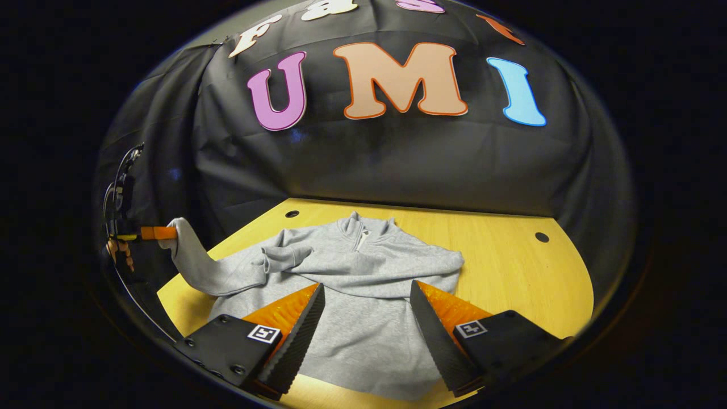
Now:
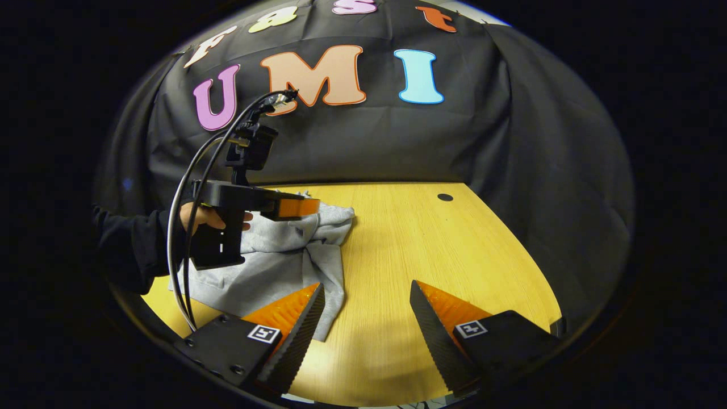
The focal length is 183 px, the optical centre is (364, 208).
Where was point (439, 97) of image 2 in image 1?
[542, 120]
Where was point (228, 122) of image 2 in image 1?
[294, 122]
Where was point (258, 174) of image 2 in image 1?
[332, 187]
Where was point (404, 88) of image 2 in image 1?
[507, 104]
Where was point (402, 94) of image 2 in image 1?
[506, 111]
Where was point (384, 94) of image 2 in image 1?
[486, 108]
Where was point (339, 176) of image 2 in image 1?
[431, 201]
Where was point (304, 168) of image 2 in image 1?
[390, 188]
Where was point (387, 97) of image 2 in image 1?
[490, 113]
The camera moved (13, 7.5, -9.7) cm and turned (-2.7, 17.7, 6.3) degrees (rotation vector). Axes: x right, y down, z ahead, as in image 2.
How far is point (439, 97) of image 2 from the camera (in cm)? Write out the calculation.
Match in image 1: (542, 120)
Lens distortion: too large to triangulate
Depth ≈ 52.3 cm
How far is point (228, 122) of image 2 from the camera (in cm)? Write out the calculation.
Match in image 1: (294, 122)
Lens distortion: too large to triangulate
Depth ≈ 48.6 cm
